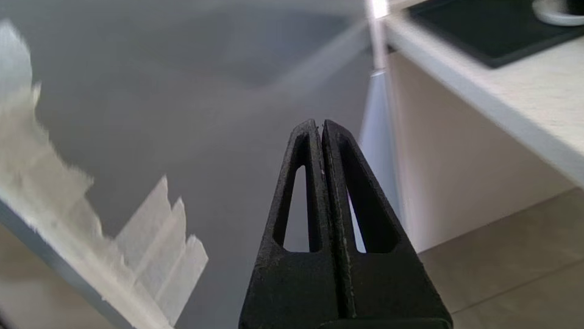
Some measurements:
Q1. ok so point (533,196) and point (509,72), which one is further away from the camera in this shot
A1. Point (533,196) lies farther out.

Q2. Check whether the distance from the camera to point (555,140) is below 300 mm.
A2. no

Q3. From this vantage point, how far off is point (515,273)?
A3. It's roughly 1163 mm from the lens.

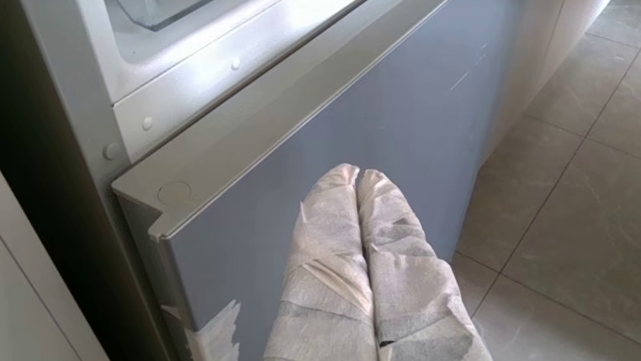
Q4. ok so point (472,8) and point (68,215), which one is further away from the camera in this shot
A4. Point (472,8) lies farther out.

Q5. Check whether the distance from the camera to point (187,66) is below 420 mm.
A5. yes

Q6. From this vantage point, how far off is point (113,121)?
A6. It's roughly 268 mm from the lens.

